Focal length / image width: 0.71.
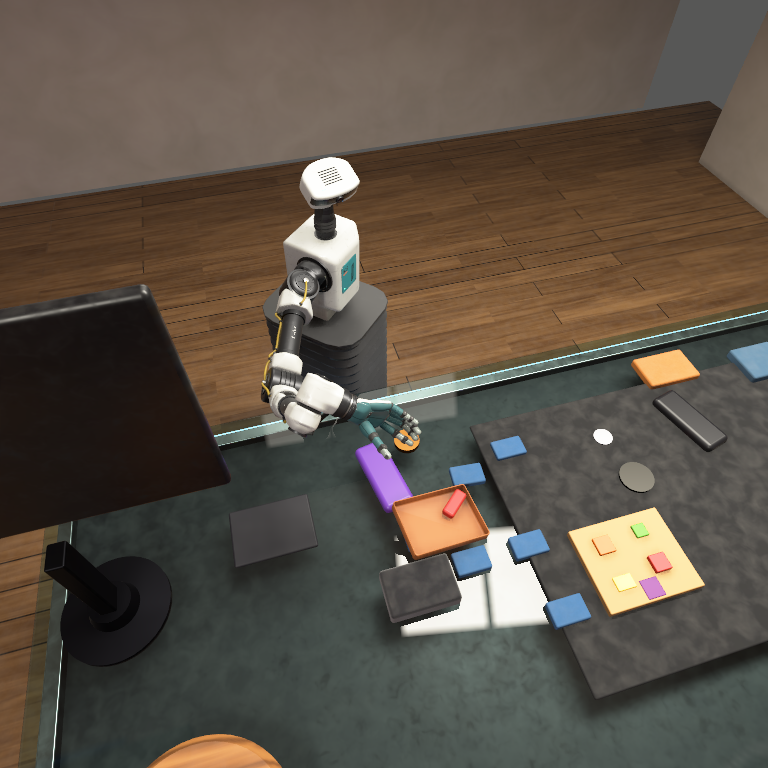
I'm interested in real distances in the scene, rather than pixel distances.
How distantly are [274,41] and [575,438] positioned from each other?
3.553 meters

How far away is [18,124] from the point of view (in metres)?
3.761

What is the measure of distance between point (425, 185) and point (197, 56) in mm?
1785

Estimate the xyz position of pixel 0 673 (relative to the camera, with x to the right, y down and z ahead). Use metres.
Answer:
(-1.453, 1.097, 2.106)

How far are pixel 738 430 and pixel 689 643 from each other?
2.298 ft

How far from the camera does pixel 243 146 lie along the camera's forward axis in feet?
14.063

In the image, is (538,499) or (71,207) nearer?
(538,499)

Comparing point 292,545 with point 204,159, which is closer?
point 292,545

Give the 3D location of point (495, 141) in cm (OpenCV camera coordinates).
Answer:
(92.9, -202.1, 463.3)

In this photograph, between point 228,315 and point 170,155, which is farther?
point 170,155

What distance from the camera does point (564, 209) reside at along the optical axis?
4.006 metres

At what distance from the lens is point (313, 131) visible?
14.264ft

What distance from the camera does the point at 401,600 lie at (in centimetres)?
133.7

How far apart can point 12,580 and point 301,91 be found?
3.594 metres

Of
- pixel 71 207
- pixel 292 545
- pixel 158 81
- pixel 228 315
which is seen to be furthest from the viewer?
pixel 71 207

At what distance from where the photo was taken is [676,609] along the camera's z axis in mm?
1354

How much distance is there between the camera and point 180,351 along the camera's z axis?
3.150 metres

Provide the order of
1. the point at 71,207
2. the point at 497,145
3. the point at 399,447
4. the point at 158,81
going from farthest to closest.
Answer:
1. the point at 497,145
2. the point at 71,207
3. the point at 158,81
4. the point at 399,447

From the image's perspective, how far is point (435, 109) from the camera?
448.4 centimetres

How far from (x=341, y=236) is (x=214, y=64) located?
2.943 m

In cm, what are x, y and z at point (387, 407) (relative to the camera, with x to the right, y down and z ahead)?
(0.8, 5.2, 124.2)

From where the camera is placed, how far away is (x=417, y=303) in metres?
3.389

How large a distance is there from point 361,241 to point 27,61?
2.372 meters
